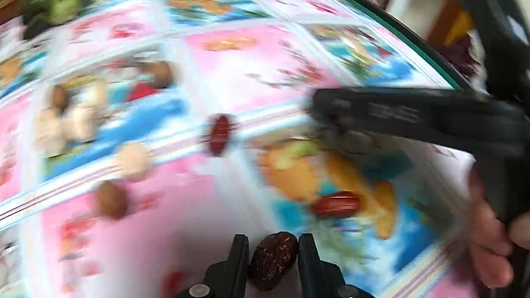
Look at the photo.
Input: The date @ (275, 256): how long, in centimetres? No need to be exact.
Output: 3 cm
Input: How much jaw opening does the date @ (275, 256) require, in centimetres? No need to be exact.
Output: 2 cm
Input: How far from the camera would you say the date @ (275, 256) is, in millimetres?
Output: 118 mm
